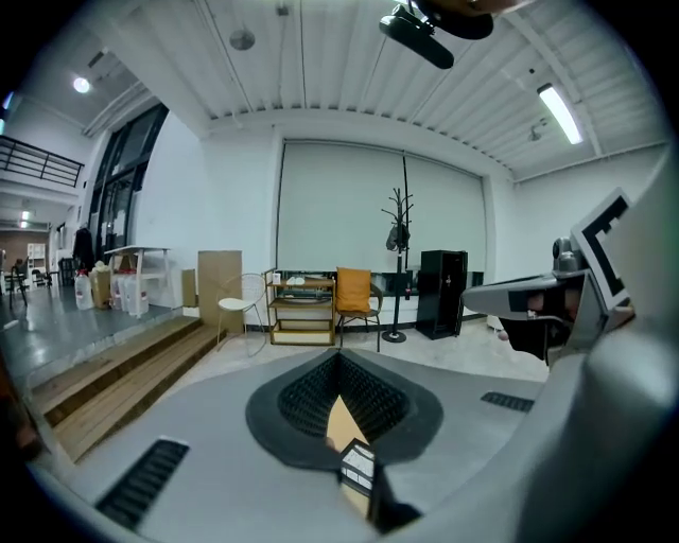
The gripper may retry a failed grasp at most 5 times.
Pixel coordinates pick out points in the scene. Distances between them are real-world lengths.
- Find the distance between the spot at pixel <363, 212> and the spot at pixel <415, 278>.
- 3.9 feet
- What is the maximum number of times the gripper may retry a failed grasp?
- The gripper may retry a failed grasp at most 5 times.
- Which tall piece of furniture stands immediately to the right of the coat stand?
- A black cabinet stands immediately to the right of the coat stand.
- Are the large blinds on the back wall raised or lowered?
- The large blinds on the back wall are lowered.
- The orange cushion at pixel <354, 293> — depth?
- 5.6 feet
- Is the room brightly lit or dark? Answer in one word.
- Bright
